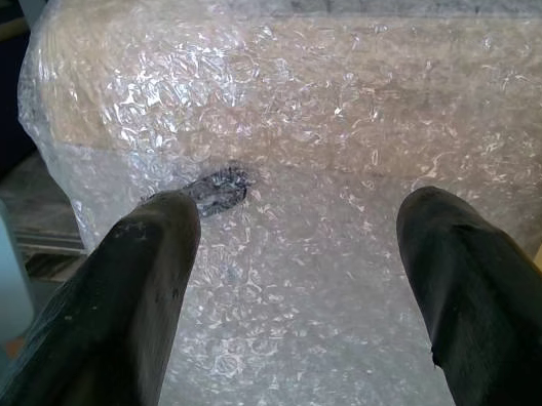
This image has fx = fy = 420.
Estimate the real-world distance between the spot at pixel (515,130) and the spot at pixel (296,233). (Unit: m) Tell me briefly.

About 0.087 m, straight-line.

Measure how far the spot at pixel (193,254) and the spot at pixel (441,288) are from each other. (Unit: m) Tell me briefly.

0.056 m

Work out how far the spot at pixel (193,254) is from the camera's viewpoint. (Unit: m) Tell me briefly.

0.102 m or so.

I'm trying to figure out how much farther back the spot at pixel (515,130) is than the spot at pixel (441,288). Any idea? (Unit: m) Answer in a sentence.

My estimate is 0.055 m.

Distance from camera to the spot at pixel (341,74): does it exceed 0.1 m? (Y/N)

Y.

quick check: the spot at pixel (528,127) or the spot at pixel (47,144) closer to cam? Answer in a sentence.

The closer one is the spot at pixel (528,127).

